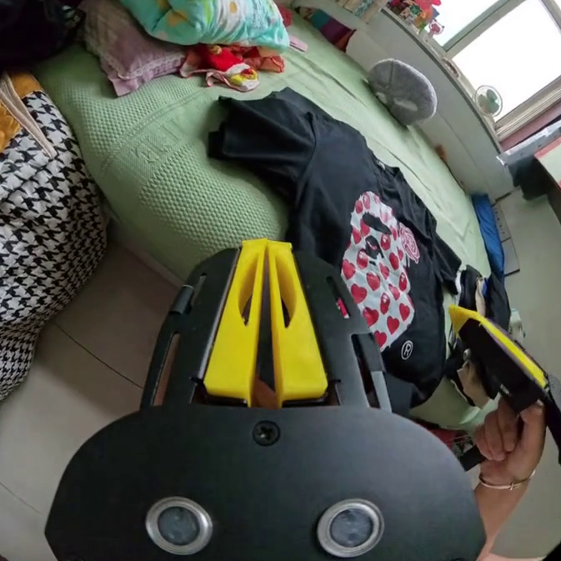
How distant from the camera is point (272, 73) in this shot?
20.63 inches

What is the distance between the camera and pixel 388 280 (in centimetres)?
49.8

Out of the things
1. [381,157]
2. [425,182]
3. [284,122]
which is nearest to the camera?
[284,122]

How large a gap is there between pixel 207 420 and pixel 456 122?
2077 mm

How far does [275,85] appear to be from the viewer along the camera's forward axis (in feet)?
1.657

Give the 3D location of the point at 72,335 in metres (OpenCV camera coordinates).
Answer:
(-0.613, 0.183, 0.521)

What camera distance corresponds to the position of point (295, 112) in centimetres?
43.8

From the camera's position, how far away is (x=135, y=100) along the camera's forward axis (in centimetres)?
27.2

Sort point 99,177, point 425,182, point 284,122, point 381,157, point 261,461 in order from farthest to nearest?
1. point 425,182
2. point 381,157
3. point 284,122
4. point 99,177
5. point 261,461

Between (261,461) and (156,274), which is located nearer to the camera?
(261,461)

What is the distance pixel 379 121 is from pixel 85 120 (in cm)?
107.5

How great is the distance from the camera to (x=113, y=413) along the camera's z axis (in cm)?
52.9

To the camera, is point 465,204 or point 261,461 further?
point 465,204

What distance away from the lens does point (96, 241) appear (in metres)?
0.454

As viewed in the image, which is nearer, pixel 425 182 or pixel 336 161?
pixel 336 161

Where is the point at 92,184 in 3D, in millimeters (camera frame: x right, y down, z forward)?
(-334, -162, 310)

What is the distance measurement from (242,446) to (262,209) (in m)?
0.365

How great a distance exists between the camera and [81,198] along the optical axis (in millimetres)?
307

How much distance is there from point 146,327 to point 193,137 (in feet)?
1.873

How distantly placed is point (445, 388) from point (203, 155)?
0.831 metres

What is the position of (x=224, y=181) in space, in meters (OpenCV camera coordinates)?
(-0.091, -0.162, 0.355)

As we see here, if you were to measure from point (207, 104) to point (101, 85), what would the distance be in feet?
0.701

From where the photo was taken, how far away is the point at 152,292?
0.686 meters
